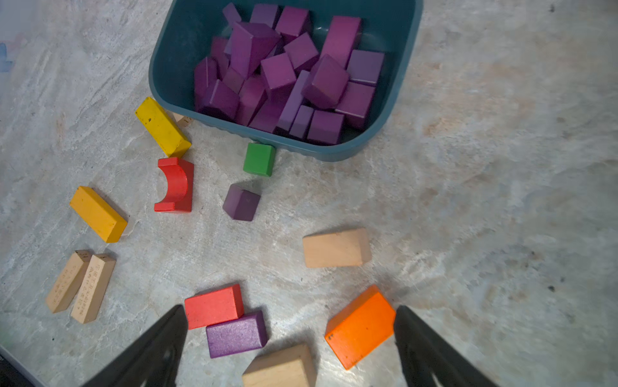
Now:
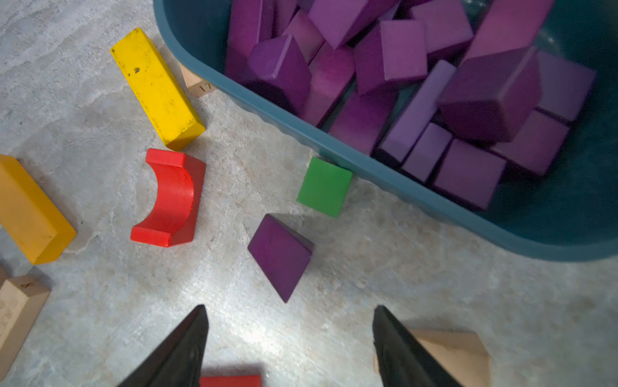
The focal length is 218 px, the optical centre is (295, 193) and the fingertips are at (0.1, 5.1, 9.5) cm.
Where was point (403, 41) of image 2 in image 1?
[276, 66]
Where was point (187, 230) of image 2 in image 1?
[186, 202]
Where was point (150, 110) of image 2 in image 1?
[158, 140]
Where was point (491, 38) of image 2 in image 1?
[328, 50]
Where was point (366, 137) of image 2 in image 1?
[271, 123]
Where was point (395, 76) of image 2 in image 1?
[276, 86]
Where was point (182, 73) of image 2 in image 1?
[173, 115]
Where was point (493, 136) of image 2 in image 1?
[326, 103]
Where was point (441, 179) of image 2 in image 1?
[310, 134]
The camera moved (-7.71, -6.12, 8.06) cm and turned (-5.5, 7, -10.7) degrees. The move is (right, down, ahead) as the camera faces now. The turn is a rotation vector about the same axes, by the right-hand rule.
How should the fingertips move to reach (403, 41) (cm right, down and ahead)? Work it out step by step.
Same point in image 1: (276, 66)
Lens distortion: small
With the camera's turn undone = (276, 66) rotated by (5.5, -7, 10.7) degrees = (275, 30)
Parallax in x = 275 - 403 = -128 px
Pixels from centre = 275 - 295 = -20 px
Depth = (focal length * move right - pixels from centre * move ahead) / parallax = (218 * (-7.71) - (-20) * 8.06) / (-128) = (-1680.78 - (-161.2)) / (-128) = -1519.58 / (-128) = 11.9 cm
Right of the camera ~ 6.0 cm
Down from the camera ~ -7.8 cm
From the fingertips = (right, down, depth) - fingertips = (6.0, -7.8, 11.9) - (0.1, 5.1, 9.5) = (5.9, -12.9, 2.4) cm
Would the fingertips close on that exact spot? no
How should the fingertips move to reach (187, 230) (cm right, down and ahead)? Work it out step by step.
Same point in image 1: (186, 202)
Lens distortion: small
With the camera's turn undone = (186, 202) rotated by (5.5, -7, 10.7) degrees = (152, 156)
Parallax in y = 156 - 230 = -74 px
Pixels from centre = 156 - 193 = -37 px
Depth = (focal length * move down - pixels from centre * move ahead) / parallax = (218 * (-6.12) - (-37) * 8.06) / (-74) = (-1334.16 - (-298.22)) / (-74) = -1035.94 / (-74) = 14.0 cm
Right of the camera ~ -6.9 cm
Down from the camera ~ 2.2 cm
From the fingertips = (right, down, depth) - fingertips = (-6.9, 2.2, 14.0) - (0.1, 5.1, 9.5) = (-7.0, -2.9, 4.5) cm
Would the fingertips close on that exact spot? no
